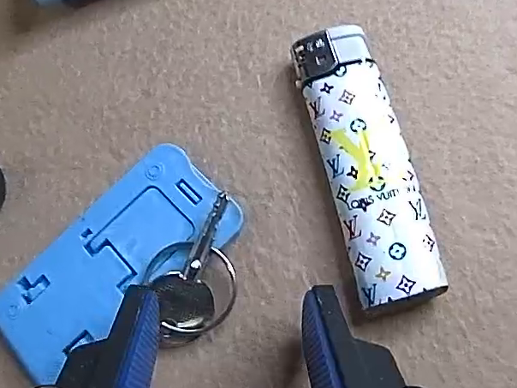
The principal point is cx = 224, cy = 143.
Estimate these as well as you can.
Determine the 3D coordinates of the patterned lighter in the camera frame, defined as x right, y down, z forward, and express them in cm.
(3.6, 0.2, 13.3)
